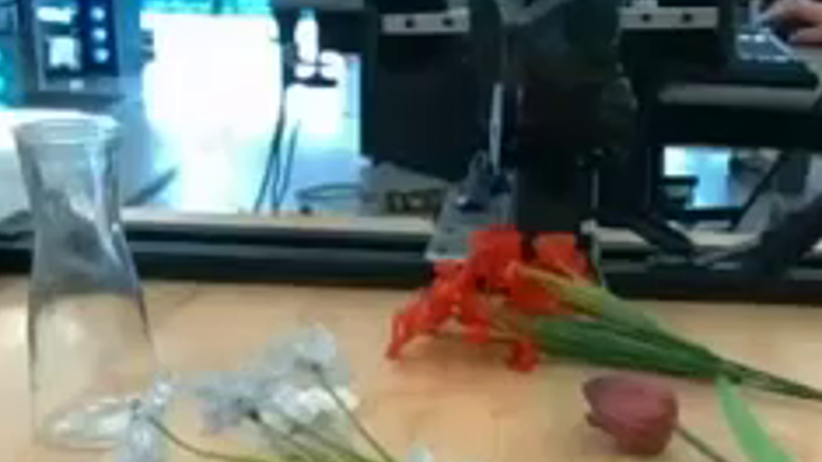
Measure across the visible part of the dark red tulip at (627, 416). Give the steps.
Physical span ≈ 4.2 cm
Opposite edges: (589, 416), (676, 416)
Span in pixels = 676 - 589 = 87 px
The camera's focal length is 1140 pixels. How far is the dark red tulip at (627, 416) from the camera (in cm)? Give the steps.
Depth = focal length * physical span / span in pixels = 1140 * 4.2 / 87 = 55.0 cm
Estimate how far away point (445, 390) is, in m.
0.62
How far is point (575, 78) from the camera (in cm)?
55.4
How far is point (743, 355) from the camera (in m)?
0.68
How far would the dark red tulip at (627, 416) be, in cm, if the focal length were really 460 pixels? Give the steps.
Depth = focal length * physical span / span in pixels = 460 * 4.2 / 87 = 22.2 cm
